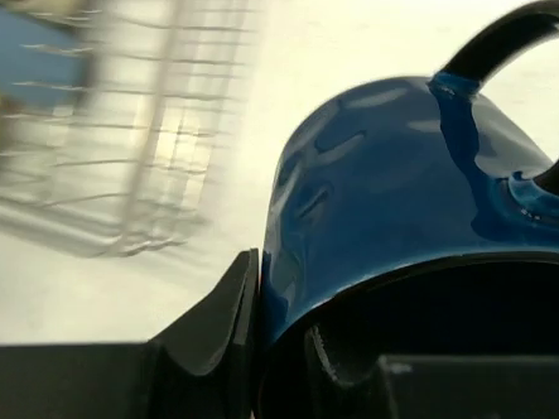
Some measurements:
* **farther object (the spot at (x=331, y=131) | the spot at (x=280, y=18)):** The spot at (x=280, y=18).
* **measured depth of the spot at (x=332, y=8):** 14.9 inches.
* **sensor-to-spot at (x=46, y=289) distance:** 19.2 inches.
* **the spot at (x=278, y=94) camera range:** 15.4 inches.
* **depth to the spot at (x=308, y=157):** 5.1 inches.
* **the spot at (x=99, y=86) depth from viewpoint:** 19.2 inches.
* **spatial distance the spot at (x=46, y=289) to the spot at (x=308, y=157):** 17.3 inches.
